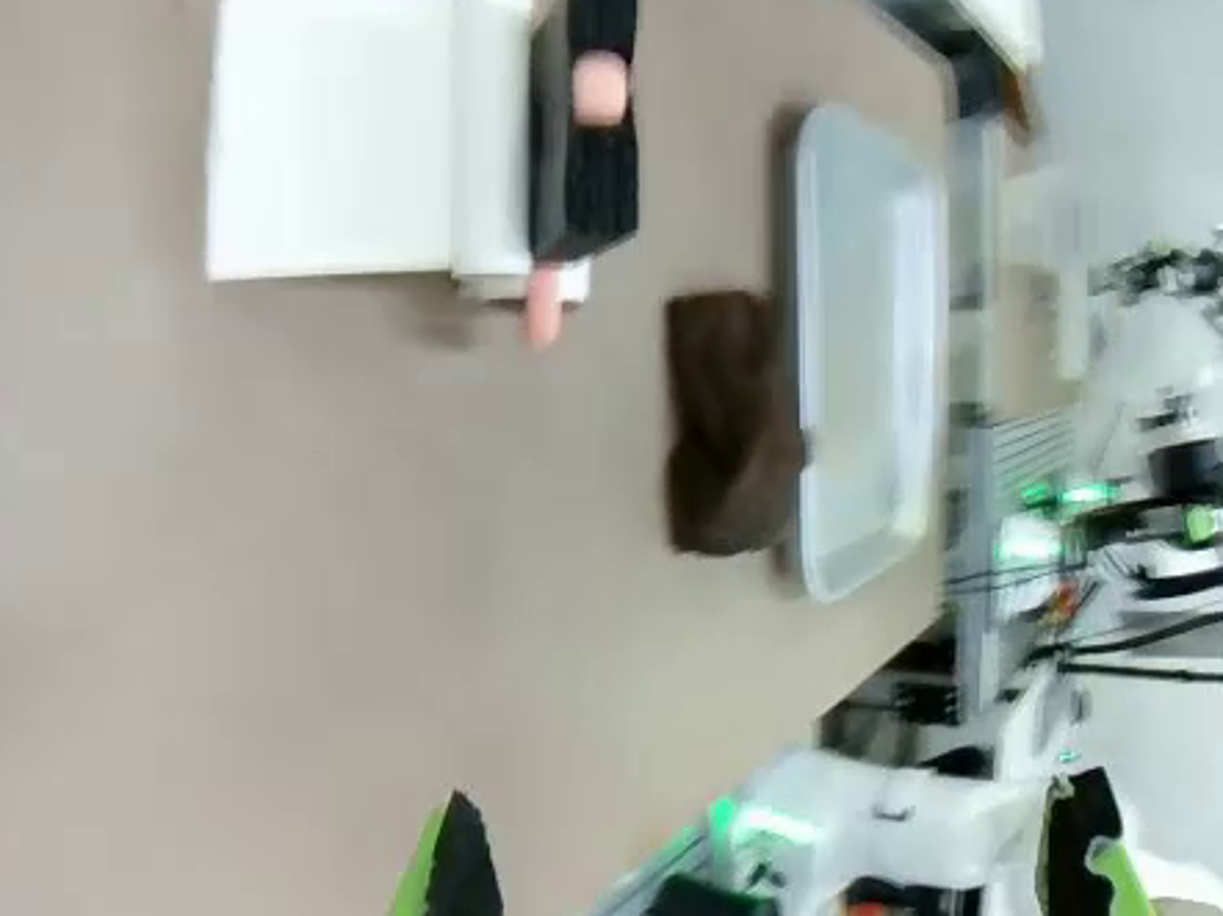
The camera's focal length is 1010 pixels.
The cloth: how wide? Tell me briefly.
roughly 0.072 m
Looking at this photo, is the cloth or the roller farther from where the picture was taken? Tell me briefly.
I'd go with the cloth.
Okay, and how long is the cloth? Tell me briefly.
0.158 m, roughly.
